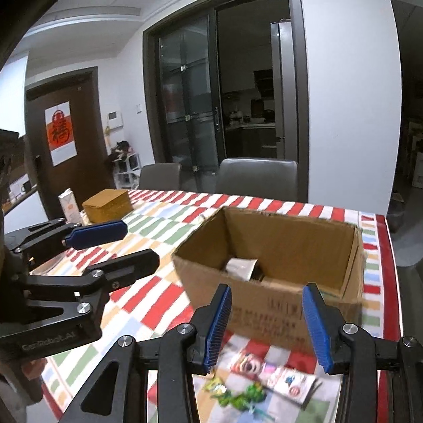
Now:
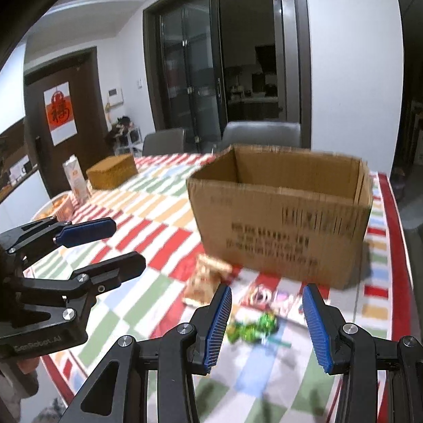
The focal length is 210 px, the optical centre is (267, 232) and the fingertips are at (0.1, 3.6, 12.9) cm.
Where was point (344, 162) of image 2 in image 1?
[338, 228]
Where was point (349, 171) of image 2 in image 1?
[343, 237]
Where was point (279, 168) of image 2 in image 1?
[270, 231]
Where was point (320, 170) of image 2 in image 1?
[313, 235]
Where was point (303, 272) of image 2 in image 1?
[292, 344]
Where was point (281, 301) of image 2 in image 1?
[268, 373]
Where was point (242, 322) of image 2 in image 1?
[231, 390]
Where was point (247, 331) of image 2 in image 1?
[236, 400]
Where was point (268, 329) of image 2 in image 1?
[256, 399]
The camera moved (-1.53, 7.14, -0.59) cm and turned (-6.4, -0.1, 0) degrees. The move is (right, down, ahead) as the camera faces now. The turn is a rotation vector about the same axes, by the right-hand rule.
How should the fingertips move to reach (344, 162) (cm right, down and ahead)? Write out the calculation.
In image 1: (338, 228)
Lens distortion: too large to triangulate
Depth by eye ≈ 30.2 cm
Right of the camera ≈ 12.3 cm
Down from the camera ≈ -11.0 cm
Offset = (right, down, depth) - fingertips = (12.3, -11.0, 30.2) - (0.1, 3.6, 12.9) = (12.2, -14.6, 17.3) cm
Between the fingers? no
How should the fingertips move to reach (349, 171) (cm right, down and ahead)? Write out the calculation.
In image 1: (343, 237)
Lens distortion: too large to triangulate
Depth by eye ≈ 30.6 cm
Right of the camera ≈ 13.2 cm
Down from the camera ≈ -9.8 cm
Offset = (right, down, depth) - fingertips = (13.2, -9.8, 30.6) - (0.1, 3.6, 12.9) = (13.1, -13.4, 17.7) cm
Between the fingers? no
